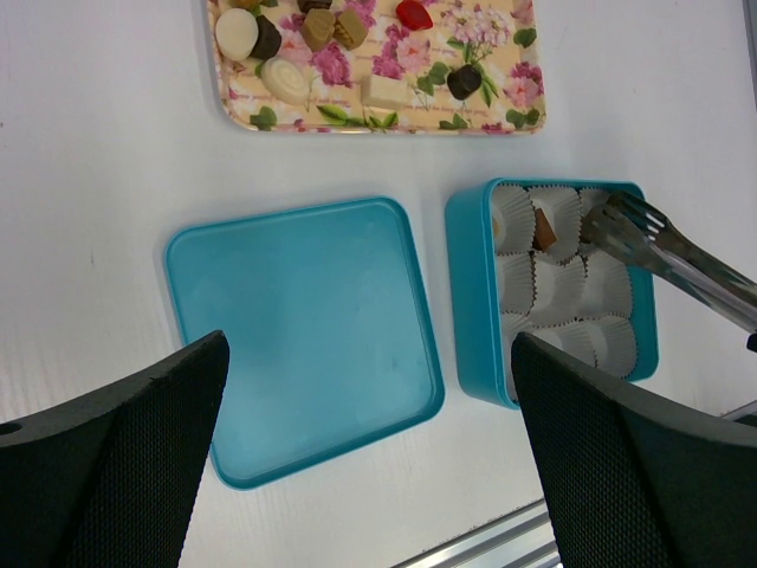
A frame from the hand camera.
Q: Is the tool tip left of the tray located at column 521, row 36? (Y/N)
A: Y.
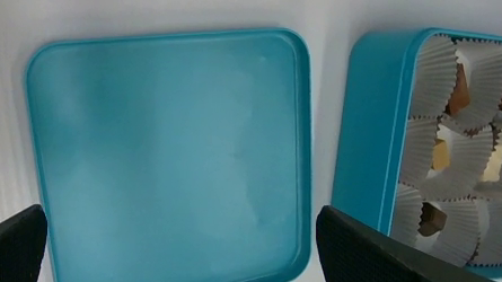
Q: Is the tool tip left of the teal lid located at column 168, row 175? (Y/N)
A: N.
